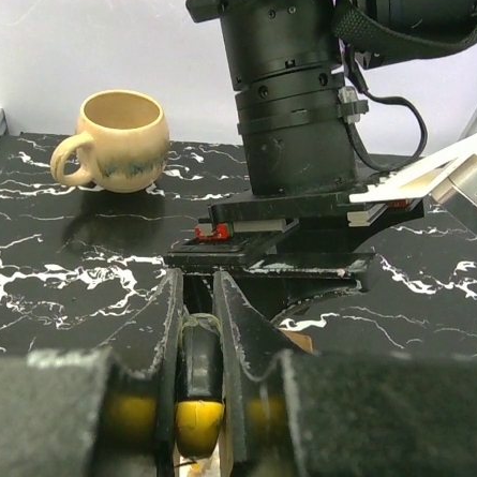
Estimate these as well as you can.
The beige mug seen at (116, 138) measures 0.097m across.
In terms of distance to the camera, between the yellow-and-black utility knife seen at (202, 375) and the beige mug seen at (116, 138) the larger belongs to the beige mug.
